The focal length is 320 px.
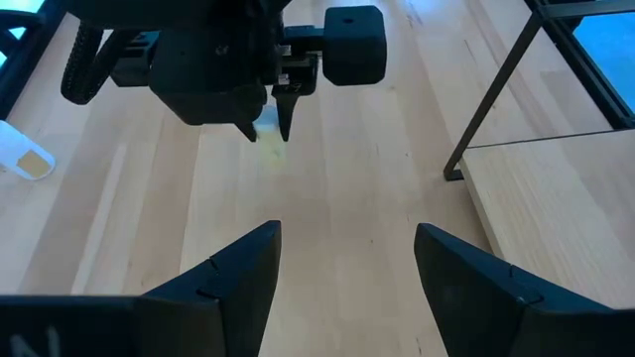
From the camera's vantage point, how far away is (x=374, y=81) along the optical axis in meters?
0.203

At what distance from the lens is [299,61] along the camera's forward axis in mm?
212

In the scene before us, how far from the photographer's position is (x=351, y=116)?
0.379 m

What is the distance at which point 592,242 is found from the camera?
24.8cm

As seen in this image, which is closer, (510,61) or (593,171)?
(510,61)

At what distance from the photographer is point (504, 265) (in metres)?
0.073

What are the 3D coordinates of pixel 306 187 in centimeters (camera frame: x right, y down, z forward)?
(-1.5, 0.7, 33.2)

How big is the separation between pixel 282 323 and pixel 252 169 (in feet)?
0.520

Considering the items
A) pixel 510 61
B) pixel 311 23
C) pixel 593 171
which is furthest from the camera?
pixel 311 23

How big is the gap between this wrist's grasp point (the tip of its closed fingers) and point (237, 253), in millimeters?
44

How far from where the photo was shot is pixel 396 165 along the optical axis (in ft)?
1.127

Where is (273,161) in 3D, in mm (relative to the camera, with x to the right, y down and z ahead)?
(-51, -22, 349)

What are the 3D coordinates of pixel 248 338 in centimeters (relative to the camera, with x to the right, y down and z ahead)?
(-1.6, 3.6, 7.2)

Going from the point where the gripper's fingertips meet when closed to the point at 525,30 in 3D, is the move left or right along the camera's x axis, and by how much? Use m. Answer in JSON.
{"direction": "right", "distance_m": 0.112}

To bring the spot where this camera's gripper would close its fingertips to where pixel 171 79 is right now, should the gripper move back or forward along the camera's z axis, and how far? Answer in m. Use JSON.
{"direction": "forward", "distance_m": 0.043}

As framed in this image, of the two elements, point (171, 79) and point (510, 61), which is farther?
point (510, 61)

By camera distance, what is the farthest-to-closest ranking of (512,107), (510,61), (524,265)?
(512,107), (524,265), (510,61)

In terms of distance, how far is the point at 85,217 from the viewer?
31.9cm

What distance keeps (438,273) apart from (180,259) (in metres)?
0.267

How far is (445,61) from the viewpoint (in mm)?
424

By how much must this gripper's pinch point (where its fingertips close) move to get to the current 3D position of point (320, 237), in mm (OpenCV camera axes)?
(-10, 34, 194)

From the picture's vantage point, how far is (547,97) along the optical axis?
0.388 metres

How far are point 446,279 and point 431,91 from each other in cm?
35.6

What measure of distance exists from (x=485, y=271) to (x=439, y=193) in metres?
0.269

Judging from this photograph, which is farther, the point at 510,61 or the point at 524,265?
the point at 524,265

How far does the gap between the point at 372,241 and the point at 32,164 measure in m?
0.357

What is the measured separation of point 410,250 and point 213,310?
26.5 cm
